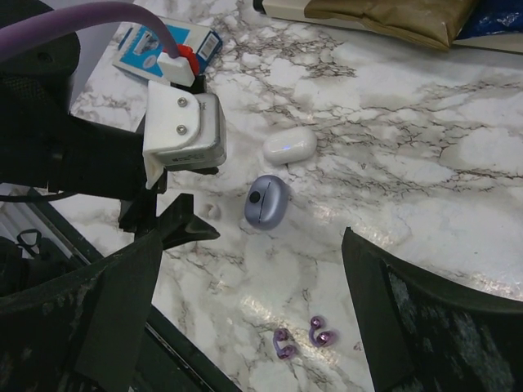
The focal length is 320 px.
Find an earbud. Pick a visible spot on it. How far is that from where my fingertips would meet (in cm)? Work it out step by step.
Where the fingertips would meet: pixel (250, 240), depth ≈ 14.9 cm
Earbud: pixel (282, 335), depth ≈ 32.9 cm
Ahead = object depth − fingertip depth = 32.9 − 14.9 = 18.0 cm
Right of the fingertips ≈ 2.5 cm
Down from the fingertips ≈ 12.2 cm
Straight-line distance = √(ahead² + right² + down²) = √(18.0² + 2.5² + 12.2²) = 21.9 cm
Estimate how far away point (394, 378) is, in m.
0.091
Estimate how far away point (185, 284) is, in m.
0.409
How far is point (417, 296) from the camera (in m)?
0.077
